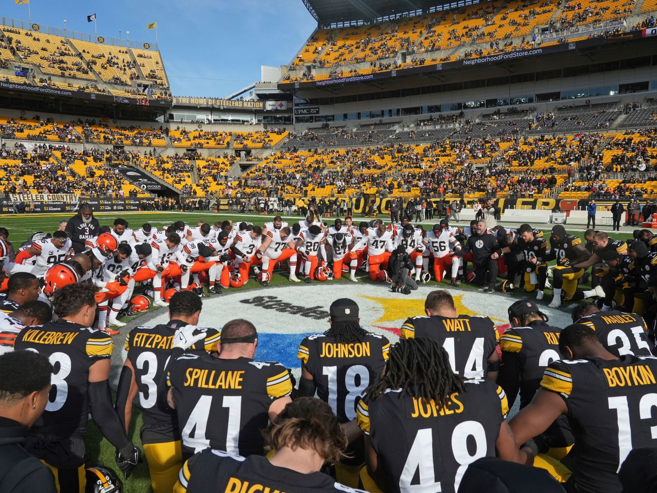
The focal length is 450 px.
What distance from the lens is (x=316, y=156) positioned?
54.4m

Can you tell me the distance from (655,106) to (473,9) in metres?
26.9

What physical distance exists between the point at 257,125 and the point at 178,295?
6827cm

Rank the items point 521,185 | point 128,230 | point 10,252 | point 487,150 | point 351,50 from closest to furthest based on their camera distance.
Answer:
point 10,252, point 128,230, point 521,185, point 487,150, point 351,50

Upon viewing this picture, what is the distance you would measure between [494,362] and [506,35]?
54.7m

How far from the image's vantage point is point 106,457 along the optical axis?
426cm

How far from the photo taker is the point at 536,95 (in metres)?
47.9

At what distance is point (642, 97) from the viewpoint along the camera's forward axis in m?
41.7

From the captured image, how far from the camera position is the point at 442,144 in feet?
156

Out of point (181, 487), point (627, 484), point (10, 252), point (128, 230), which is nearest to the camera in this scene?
point (627, 484)

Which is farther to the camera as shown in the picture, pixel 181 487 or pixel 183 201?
pixel 183 201

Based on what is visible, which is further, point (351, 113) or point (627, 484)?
point (351, 113)

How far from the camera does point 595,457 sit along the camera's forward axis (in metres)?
2.79

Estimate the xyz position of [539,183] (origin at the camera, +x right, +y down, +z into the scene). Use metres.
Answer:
(15.86, -4.71, 33.44)

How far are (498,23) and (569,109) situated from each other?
15004 millimetres

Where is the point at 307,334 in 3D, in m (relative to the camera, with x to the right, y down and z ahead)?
(-0.35, 1.49, 7.61)

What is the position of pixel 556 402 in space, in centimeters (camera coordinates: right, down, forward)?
(146, 99, 285)

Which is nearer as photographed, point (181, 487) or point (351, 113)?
point (181, 487)

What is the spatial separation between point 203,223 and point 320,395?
346 inches

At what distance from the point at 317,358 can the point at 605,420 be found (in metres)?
2.00

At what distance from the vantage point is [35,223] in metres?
27.3

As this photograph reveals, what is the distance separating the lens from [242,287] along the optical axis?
11.6 metres

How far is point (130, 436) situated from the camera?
14.9 ft
